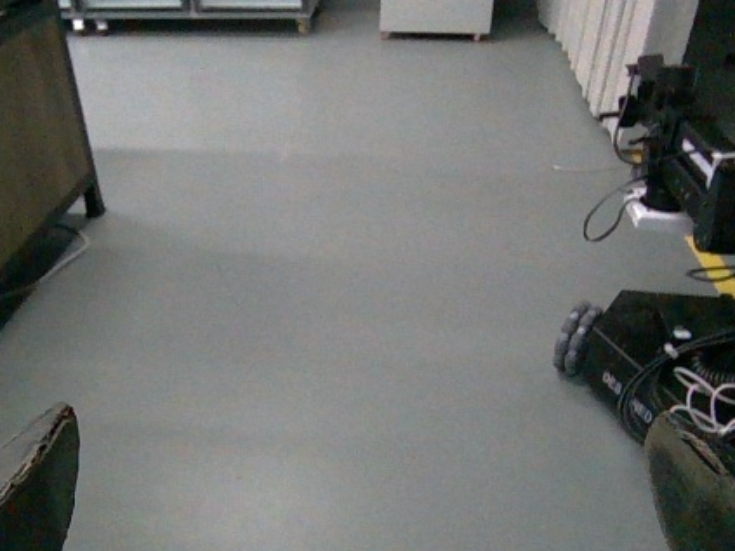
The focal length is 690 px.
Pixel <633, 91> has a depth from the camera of 46 in.
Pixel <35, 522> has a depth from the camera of 3 in.
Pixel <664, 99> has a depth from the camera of 44 in.
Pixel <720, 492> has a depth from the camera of 3 in.
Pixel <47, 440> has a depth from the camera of 3 in.
